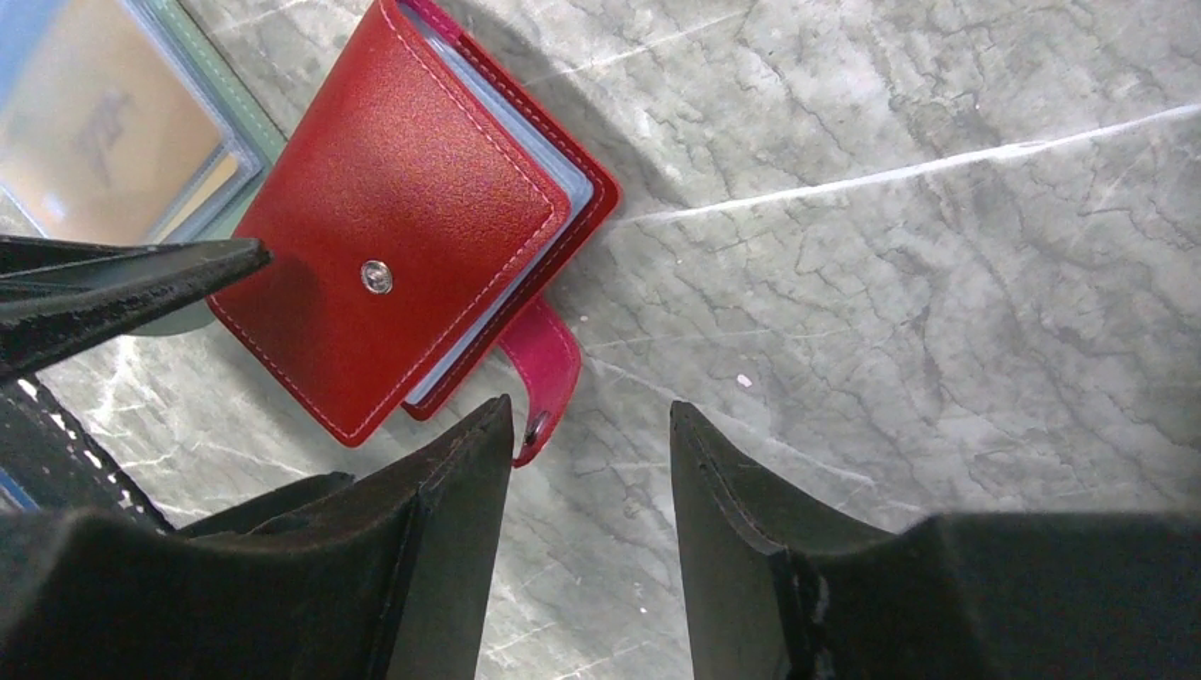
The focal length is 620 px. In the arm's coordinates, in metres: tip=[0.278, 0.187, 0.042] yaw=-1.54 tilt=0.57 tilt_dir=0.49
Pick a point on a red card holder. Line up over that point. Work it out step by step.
Red card holder: pixel (407, 216)
Where the gripper would land: (623, 362)
Offset right in the image ≈ -0.045 m
Offset up in the image ≈ 0.045 m
Image right, in the arm's axes = (cos(yaw), sin(yaw)) = (cos(-1.54), sin(-1.54)) = (0.031, -1.000)
Image up, in the arm's axes = (-sin(yaw), cos(yaw)) = (1.000, 0.031)
Move = offset right · image right + offset up · image up = -0.045 · (0.031, -1.000) + 0.045 · (1.000, 0.031) = (0.044, 0.046) m
New position = tip + move = (0.278, 0.187) + (0.044, 0.046) = (0.322, 0.233) m
Length of the move = √(0.044² + 0.046²) = 0.064 m
Lined up to begin with (within 0.02 m)? 0.064 ≥ 0.02, so no
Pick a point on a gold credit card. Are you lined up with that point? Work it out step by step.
Gold credit card: pixel (114, 156)
Where the gripper would land: (623, 362)
Offset right in the image ≈ -0.159 m
Offset up in the image ≈ 0.056 m
Image right, in the arm's axes = (cos(yaw), sin(yaw)) = (cos(-1.54), sin(-1.54)) = (0.031, -1.000)
Image up, in the arm's axes = (-sin(yaw), cos(yaw)) = (1.000, 0.031)
Move = offset right · image right + offset up · image up = -0.159 · (0.031, -1.000) + 0.056 · (1.000, 0.031) = (0.051, 0.161) m
New position = tip + move = (0.278, 0.187) + (0.051, 0.161) = (0.329, 0.348) m
Length of the move = √(0.051² + 0.161²) = 0.169 m
Lined up (within 0.02 m)? 0.169 ≥ 0.02, so no
